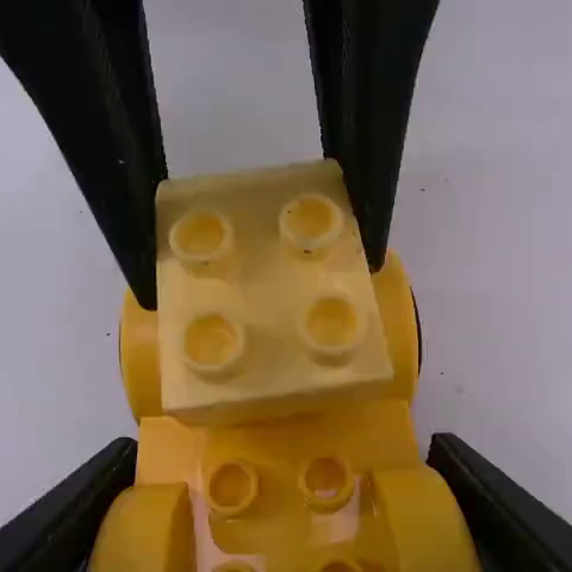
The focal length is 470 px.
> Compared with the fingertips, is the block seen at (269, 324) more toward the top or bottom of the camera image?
top
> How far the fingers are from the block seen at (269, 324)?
approx. 3.6 centimetres
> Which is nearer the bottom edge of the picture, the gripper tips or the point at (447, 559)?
the point at (447, 559)
